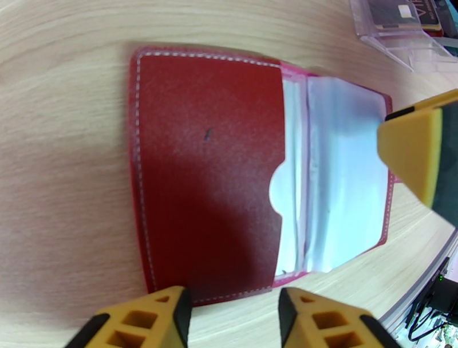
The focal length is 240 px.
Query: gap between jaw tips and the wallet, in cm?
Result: 4.7
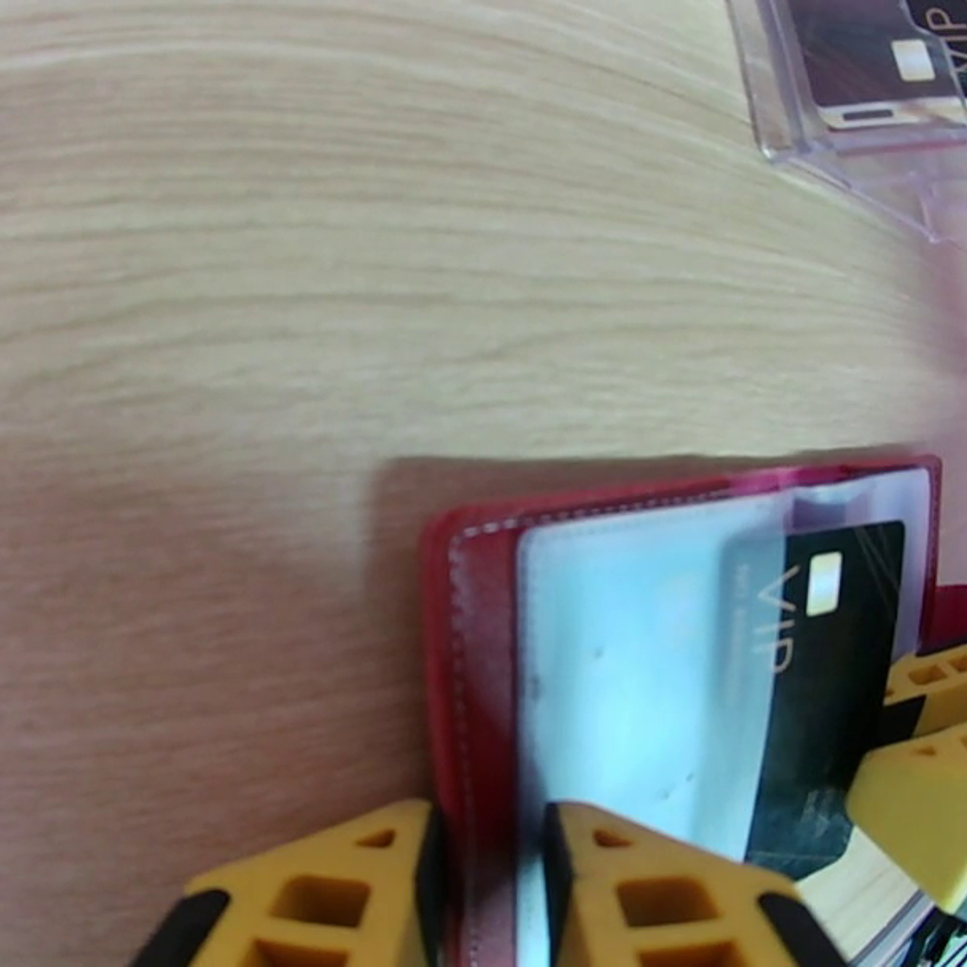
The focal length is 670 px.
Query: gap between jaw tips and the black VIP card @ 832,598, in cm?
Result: 7.5
